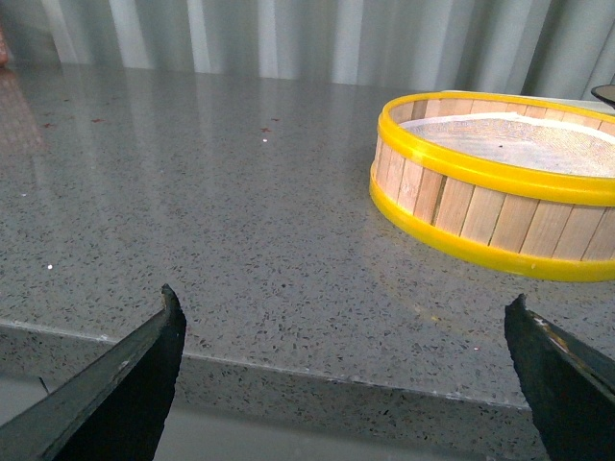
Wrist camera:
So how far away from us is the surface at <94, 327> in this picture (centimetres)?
About 18.9 cm from the camera.
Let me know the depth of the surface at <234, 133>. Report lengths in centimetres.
The camera is 46.1 cm from the surface at <234, 133>.
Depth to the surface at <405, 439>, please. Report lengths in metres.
It's about 0.180 m away.
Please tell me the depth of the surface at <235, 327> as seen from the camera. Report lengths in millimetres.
Close to 193 mm.
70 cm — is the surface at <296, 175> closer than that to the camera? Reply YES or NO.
YES
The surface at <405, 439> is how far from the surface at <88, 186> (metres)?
Close to 0.301 m.
